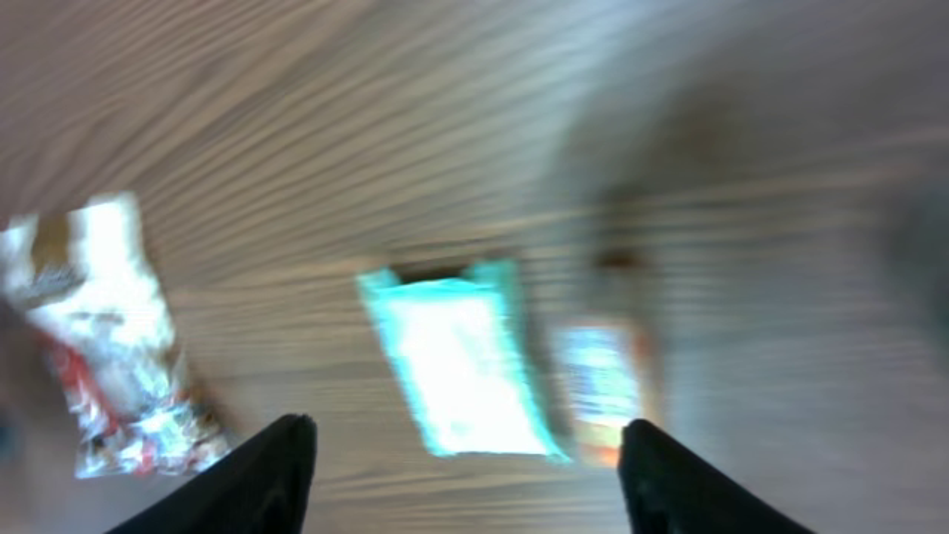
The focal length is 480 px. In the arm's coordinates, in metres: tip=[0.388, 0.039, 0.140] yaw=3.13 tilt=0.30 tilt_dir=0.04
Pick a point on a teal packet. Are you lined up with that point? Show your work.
Teal packet: pixel (450, 328)
Where the gripper would land: (568, 208)
Offset right in the picture ≈ -0.050 m
Offset up in the picture ≈ -0.060 m
Picture right, in the arm's axes = (cos(yaw), sin(yaw)) = (cos(3.13), sin(3.13)) = (-1.000, 0.012)
Picture up, in the arm's axes = (-sin(yaw), cos(yaw)) = (-0.012, -1.000)
Move = offset right × picture right + offset up × picture up = -0.050 × (-1.000, 0.012) + (-0.060) × (-0.012, -1.000) = (0.051, 0.059) m
Target = tip + move = (0.388, 0.039) + (0.051, 0.059) = (0.439, 0.098) m
Distance to move = √(0.051² + 0.059²) = 0.078 m
Lined up (within 0.02 m)? 0.078 ≥ 0.02, so no
